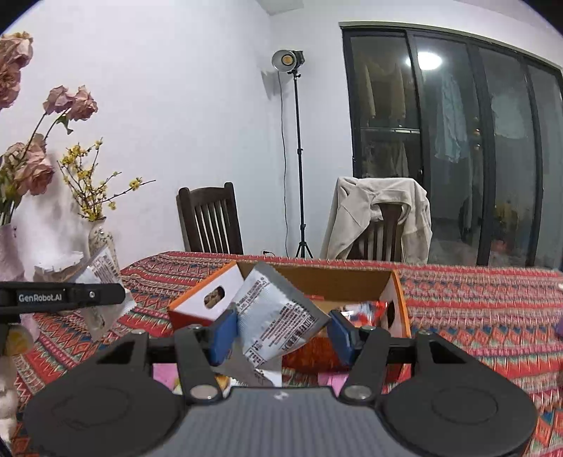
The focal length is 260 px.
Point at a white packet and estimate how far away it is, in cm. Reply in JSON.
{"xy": [278, 319], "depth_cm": 13.2}
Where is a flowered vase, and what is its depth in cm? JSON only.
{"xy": [100, 237], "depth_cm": 51.1}
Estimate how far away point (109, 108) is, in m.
0.588
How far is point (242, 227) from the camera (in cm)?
146.1
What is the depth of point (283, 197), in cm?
191.9
